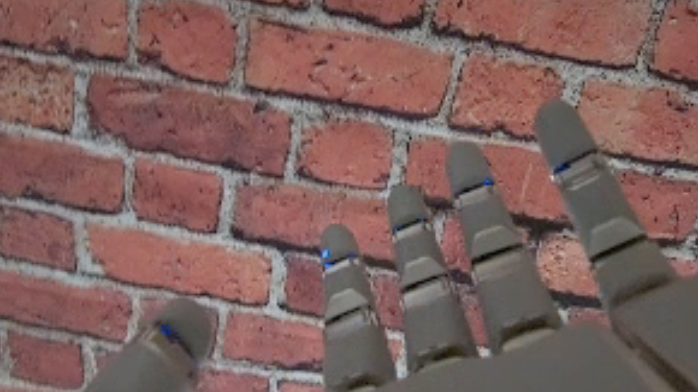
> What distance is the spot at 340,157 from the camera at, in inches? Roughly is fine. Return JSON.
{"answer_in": 20}
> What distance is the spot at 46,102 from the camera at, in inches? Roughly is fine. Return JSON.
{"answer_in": 20}
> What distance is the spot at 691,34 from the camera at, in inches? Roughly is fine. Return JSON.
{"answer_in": 18}
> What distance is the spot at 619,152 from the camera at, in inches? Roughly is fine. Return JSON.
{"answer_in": 19}
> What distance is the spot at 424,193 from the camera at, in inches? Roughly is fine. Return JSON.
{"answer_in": 20}
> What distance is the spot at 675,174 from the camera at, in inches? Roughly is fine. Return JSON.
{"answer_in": 19}
